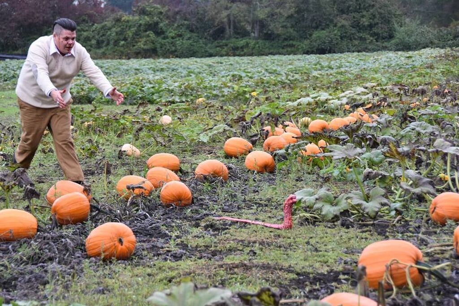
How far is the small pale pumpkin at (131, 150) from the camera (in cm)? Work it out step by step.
Edges: (122, 145), (139, 156)
True size: about 22.5 cm
Size in the image = sqrt((139 - 122)^2 + (156 - 145)^2) = 20 px
Focal length: about 1170 px
Distance from the camera = focal length * true size / size in the image = 1170 * 22.5 / 20 = 1316.2 cm
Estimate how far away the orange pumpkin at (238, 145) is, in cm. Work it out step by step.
Edges: (223, 147), (252, 147)
True size: about 31.6 cm
Size in the image = 252 - 223 = 29 px
Distance from the camera = focal length * true size / size in the image = 1170 * 31.6 / 29 = 1274.9 cm
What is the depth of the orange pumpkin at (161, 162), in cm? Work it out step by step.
Edges: (146, 161), (180, 165)
True size: about 31.7 cm
Size in the image = sqrt((180 - 146)^2 + (165 - 161)^2) = 34 px
Distance from the camera = focal length * true size / size in the image = 1170 * 31.7 / 34 = 1090.9 cm
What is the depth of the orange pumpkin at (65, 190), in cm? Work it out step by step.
Edges: (45, 195), (90, 190)
True size: about 34.3 cm
Size in the image = sqrt((90 - 45)^2 + (195 - 190)^2) = 45 px
Distance from the camera = focal length * true size / size in the image = 1170 * 34.3 / 45 = 891.8 cm
